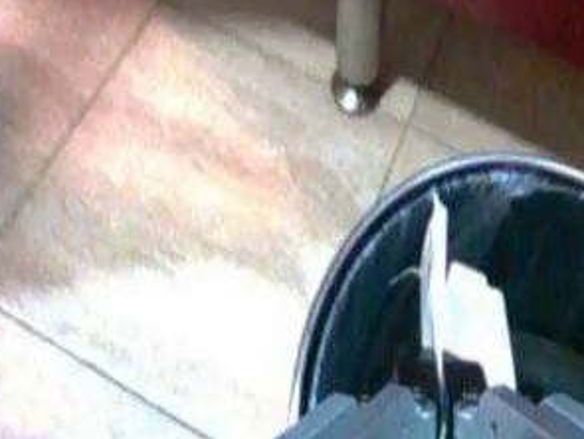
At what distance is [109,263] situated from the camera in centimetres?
59.7

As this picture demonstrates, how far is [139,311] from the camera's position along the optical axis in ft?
1.90

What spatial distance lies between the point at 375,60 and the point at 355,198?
0.344 ft

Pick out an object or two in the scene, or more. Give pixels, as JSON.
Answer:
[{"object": "thin white paper scrap", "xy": [458, 309]}]

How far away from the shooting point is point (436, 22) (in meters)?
0.69

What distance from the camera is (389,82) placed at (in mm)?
667

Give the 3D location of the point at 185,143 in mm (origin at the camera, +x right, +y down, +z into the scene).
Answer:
(-99, -56, 642)

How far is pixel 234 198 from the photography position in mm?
618

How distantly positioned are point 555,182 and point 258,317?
0.31m

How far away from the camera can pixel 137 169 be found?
2.072ft

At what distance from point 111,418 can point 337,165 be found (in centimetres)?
25.6

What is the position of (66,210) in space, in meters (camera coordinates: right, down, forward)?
(-0.197, -0.007, 0.616)

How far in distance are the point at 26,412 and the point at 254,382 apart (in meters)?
0.17

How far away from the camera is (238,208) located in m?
0.61

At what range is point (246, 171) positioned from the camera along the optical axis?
24.76 inches
